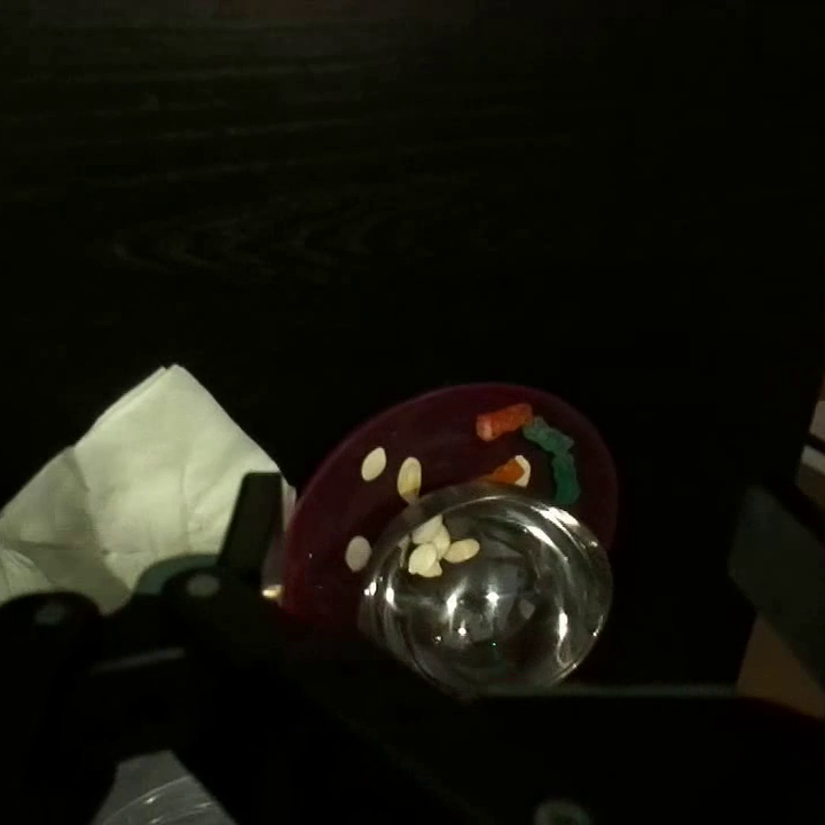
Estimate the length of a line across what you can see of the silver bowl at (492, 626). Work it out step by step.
Physical size ~ 12.1 cm
Opposite edges: (376, 541), (596, 639)
Size in pixels = sqrt((596 - 376)**2 + (639 - 541)**2) = 241 px
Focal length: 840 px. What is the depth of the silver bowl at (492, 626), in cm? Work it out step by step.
Depth = focal length * physical size / size in pixels = 840 * 12.1 / 241 = 42.2 cm
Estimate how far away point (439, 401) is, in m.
0.406
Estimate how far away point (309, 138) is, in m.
0.338
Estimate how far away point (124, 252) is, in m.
0.335
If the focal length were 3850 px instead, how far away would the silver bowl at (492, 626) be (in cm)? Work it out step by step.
Depth = focal length * physical size / size in pixels = 3850 * 12.1 / 241 = 193.3 cm
